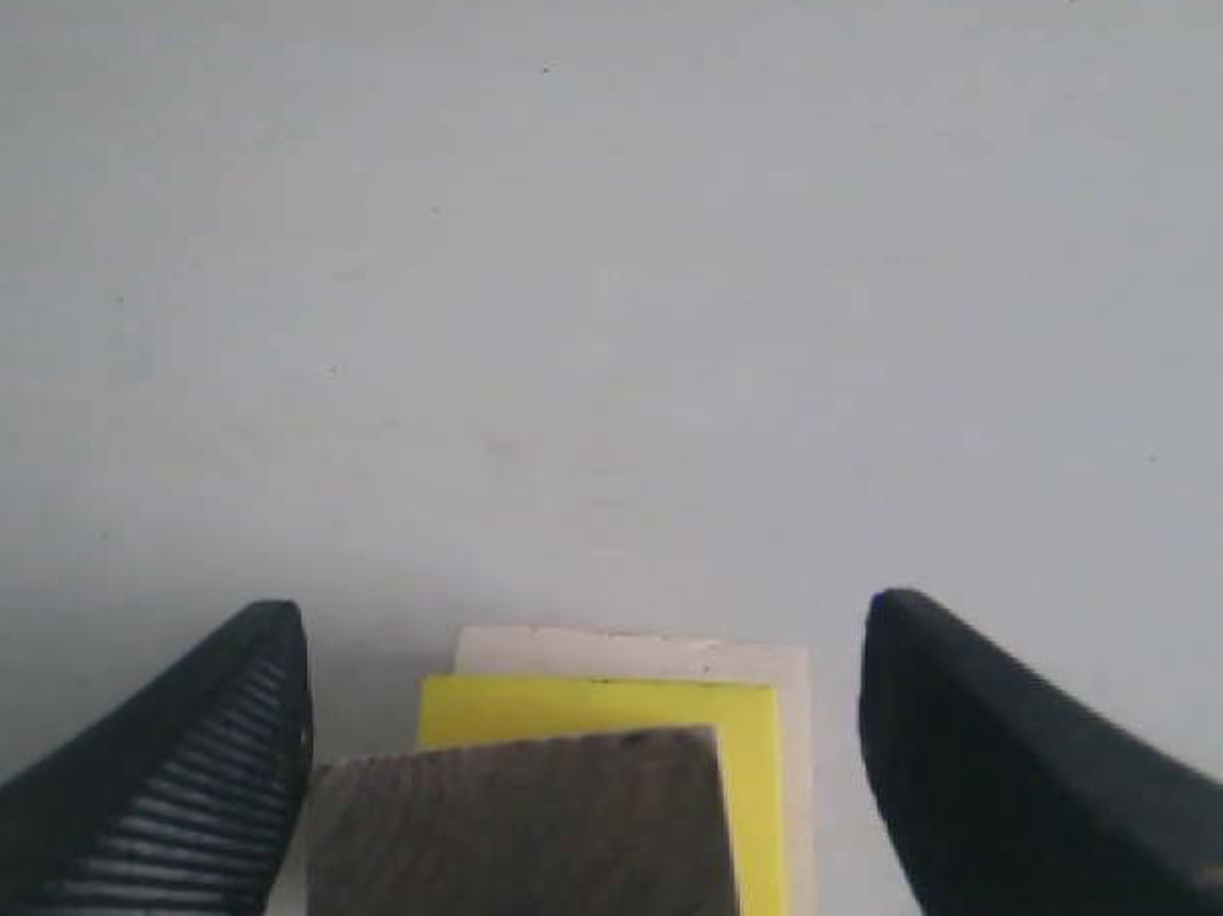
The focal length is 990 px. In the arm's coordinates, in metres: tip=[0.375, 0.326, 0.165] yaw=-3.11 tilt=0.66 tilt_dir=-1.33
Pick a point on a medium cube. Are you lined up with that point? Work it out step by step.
Medium cube: pixel (516, 826)
Where the gripper would land if it went straight down: (622, 676)
Gap right in the picture ≈ -0.008 m
Gap up in the picture ≈ -0.017 m
Picture right, in the arm's axes = (cos(yaw), sin(yaw)) = (cos(-3.11), sin(-3.11)) = (-1.000, -0.032)
Picture up, in the arm's axes = (-sin(yaw), cos(yaw)) = (0.032, -1.000)
Move = gap right × picture right + gap up × picture up = -0.008 × (-1.000, -0.032) + (-0.017) × (0.032, -1.000) = (0.007, 0.017) m
New position = tip + move = (0.375, 0.326) + (0.007, 0.017) = (0.382, 0.343) m
Distance to move = √(0.007² + 0.017²) = 0.018 m
Lined up (within 0.02 m)? 0.018 < 0.02, so yes
